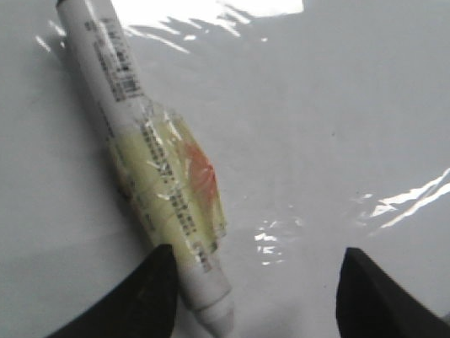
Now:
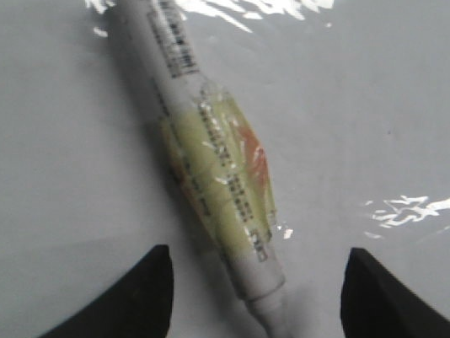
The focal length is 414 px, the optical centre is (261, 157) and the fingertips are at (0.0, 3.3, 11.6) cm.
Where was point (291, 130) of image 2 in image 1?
[238, 142]
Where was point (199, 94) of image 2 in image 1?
[142, 116]
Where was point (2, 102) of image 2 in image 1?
out of view
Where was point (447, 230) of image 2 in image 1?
[399, 222]
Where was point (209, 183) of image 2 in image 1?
[152, 199]
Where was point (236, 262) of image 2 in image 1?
[181, 274]
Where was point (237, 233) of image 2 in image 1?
[180, 246]
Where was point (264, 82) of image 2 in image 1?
[207, 99]
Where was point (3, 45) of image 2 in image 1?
out of view
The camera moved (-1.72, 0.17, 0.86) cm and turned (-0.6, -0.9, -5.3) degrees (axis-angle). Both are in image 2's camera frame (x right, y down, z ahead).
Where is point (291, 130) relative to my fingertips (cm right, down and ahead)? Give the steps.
Match in image 1: (238, 142)
Lens distortion: small
Without the rotation = (238, 142) rotated by (0.6, 0.9, 5.3) degrees = (246, 136)
Disparity in x = 246 − 291 = -45 px
Pixels from centre = 246 − 261 = -15 px
Depth = (focal length × move right − pixels from centre × move ahead) ÷ disparity = (414 × (-1.72) − (-15) × 0.86) ÷ (-45) = (-712.08 − (-12.9)) ÷ (-45) = -699.18 ÷ (-45) = 15.5 cm
Right of the camera = (x − centre x) × depth ÷ focal length = (291 − 261) × 15.5 ÷ 414 = 1.1 cm
Down from the camera = (y − centre y) × depth ÷ focal length = (130 − 157) × 15.5 ÷ 414 = -1.0 cm
Offset = (right, down, depth) − fingertips = (1.1, -1.0, 15.5) − (0.0, 3.3, 11.6) = (1.1, -4.3, 3.9) cm
Between the fingers? no
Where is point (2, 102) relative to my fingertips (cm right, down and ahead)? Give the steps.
Match in image 1: out of view, so can't triangulate
Depth ≈ 12.4 cm
Right of the camera = (x − centre x) × depth ÷ focal length = (2 − 261) × 12.4 ÷ 414 = -7.8 cm
Down from the camera = (y − centre y) × depth ÷ focal length = (102 − 157) × 12.4 ÷ 414 = -1.6 cm
Offset = (right, down, depth) − fingertips = (-7.8, -1.6, 12.4) − (0.0, 3.3, 11.6) = (-7.8, -4.9, 0.8) cm
Between the fingers? no
